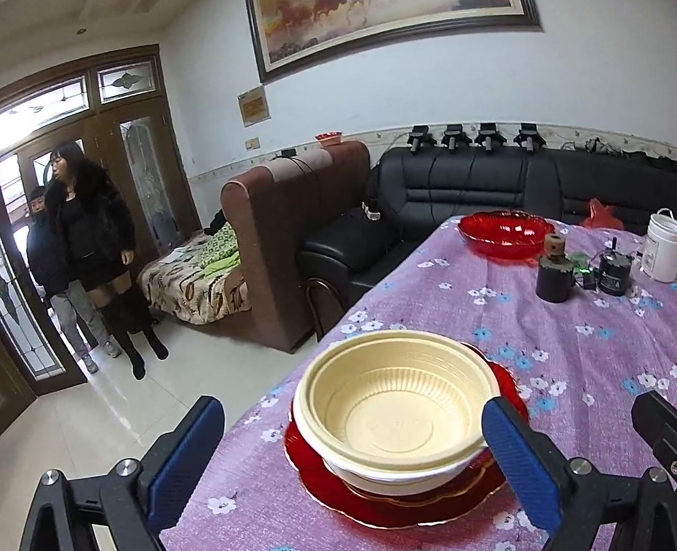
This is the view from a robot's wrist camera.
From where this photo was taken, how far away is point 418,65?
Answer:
Approximately 147.0 cm.
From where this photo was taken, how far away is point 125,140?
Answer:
Approximately 228.8 cm.
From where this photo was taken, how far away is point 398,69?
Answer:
Approximately 153.8 cm.
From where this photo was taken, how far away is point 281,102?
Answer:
Approximately 204.4 cm.
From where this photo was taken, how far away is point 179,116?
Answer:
Approximately 268.3 cm.
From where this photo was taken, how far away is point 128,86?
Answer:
Approximately 217.3 cm.
